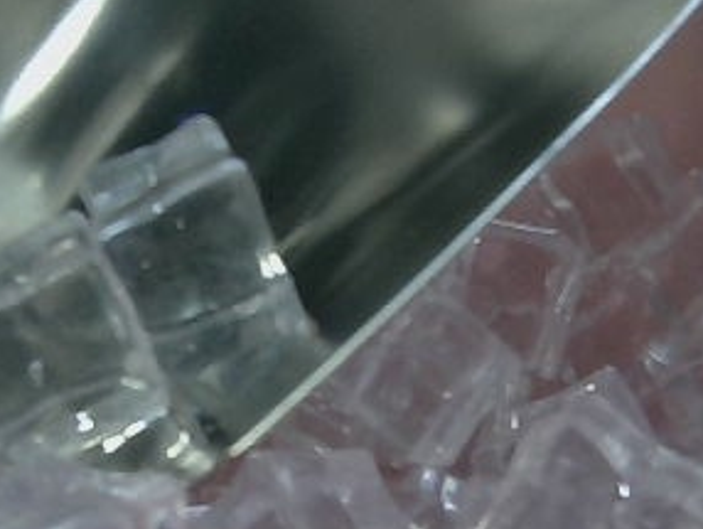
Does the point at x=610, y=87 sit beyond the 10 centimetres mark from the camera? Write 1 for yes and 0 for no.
1

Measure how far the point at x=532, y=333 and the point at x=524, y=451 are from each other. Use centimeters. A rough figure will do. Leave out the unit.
4

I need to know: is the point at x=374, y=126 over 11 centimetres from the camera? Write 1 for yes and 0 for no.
1

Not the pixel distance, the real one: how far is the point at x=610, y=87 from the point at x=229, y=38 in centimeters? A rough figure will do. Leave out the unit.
5

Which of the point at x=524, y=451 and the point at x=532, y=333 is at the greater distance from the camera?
point at x=532, y=333

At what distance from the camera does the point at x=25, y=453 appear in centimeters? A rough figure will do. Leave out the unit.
15

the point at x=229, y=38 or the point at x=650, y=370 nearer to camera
point at x=229, y=38

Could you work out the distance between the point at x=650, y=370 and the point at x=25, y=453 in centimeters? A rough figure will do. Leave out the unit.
11

